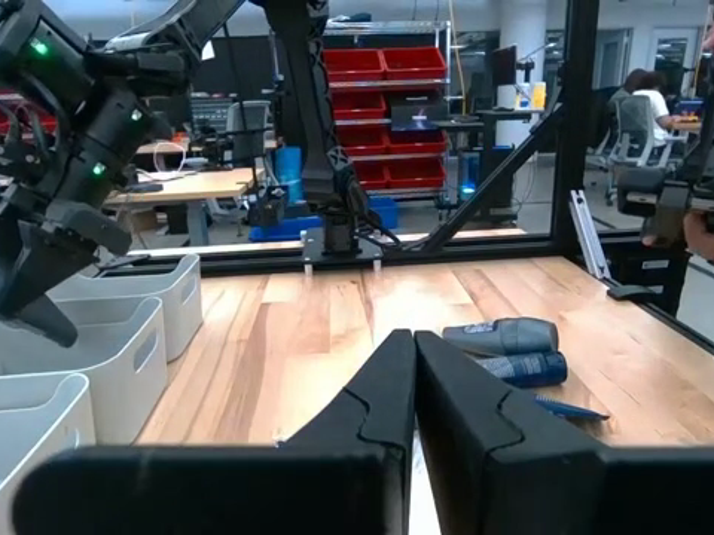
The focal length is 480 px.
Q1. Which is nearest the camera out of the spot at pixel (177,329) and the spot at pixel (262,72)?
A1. The spot at pixel (177,329).

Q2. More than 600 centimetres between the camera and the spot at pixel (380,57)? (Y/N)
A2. N.

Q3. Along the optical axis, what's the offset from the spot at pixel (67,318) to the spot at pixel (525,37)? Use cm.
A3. ~362.5 centimetres.

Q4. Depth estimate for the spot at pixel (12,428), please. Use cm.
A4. ~33.8 centimetres.

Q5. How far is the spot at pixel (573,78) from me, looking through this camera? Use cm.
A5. ~68.9 centimetres.

